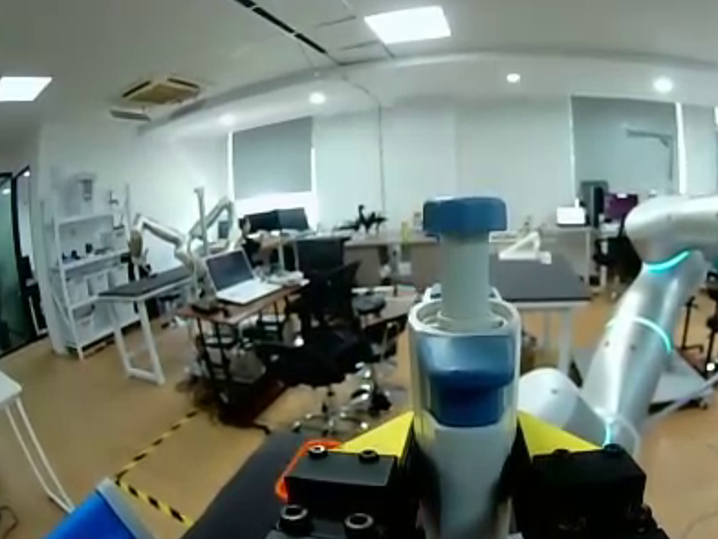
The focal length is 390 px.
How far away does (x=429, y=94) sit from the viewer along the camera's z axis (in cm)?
477.2

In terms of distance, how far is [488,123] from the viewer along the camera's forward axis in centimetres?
469.0

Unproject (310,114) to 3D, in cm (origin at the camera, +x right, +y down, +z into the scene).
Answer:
(-81.4, -226.3, 547.1)

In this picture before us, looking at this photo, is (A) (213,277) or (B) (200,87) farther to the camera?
(B) (200,87)

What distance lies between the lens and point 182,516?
4.723ft

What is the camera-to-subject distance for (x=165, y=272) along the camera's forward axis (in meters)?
3.514

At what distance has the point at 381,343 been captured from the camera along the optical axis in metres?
2.151

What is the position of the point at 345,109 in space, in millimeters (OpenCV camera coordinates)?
(-285, -2251, 5224)

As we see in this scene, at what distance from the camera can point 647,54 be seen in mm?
2534

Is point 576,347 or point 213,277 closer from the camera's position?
point 213,277

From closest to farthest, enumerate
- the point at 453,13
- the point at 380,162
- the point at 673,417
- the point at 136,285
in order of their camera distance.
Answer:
the point at 673,417
the point at 453,13
the point at 136,285
the point at 380,162

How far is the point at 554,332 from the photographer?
2990 millimetres

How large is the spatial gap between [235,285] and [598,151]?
15.390 feet

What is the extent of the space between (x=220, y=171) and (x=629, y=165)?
20.847 feet

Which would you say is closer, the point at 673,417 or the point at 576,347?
the point at 673,417

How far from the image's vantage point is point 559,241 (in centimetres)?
449.8

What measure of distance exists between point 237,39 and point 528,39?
8.271 feet

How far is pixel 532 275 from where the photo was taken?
6.640ft

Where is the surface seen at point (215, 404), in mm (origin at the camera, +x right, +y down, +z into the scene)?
(-1048, 907, 2487)

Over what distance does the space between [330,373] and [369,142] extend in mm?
4224

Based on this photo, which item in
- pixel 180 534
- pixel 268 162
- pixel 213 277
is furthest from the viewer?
pixel 268 162

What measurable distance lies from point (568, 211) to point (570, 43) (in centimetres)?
229.2

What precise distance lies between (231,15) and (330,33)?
918 millimetres
